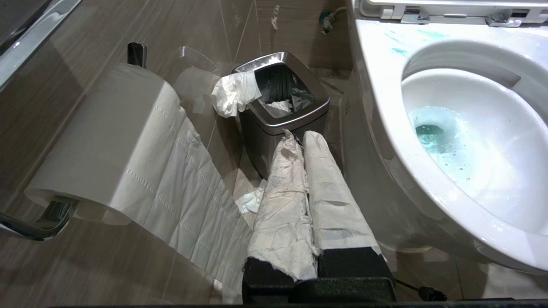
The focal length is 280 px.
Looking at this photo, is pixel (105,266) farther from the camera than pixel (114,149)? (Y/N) Y
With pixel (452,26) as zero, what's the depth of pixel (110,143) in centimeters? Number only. -36.6
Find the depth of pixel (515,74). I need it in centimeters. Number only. 51.8
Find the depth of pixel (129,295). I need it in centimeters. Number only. 34.5
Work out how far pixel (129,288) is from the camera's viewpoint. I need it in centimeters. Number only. 34.5
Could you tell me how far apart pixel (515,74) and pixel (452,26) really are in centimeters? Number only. 15.2
